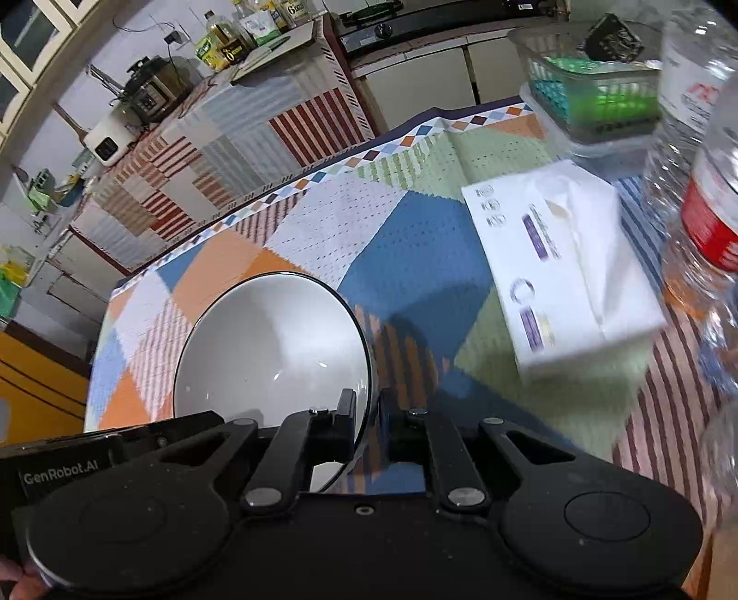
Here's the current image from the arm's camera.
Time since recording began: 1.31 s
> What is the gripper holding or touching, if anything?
A white bowl with a dark rim
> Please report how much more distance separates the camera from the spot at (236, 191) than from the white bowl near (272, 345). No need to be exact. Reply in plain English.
Depth-wise, the spot at (236, 191) exceeds the white bowl near (272, 345) by 98 cm.
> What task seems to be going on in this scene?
The gripper seems to be picking up or placing a white bowl on a table.
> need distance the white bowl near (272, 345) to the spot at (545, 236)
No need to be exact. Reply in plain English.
Between the white bowl near (272, 345) and the spot at (545, 236), the distance is 17 cm.
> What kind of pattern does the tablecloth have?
A multicoloured patchwork of geometric shapes
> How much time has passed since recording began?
1.31 seconds have passed since recording began.
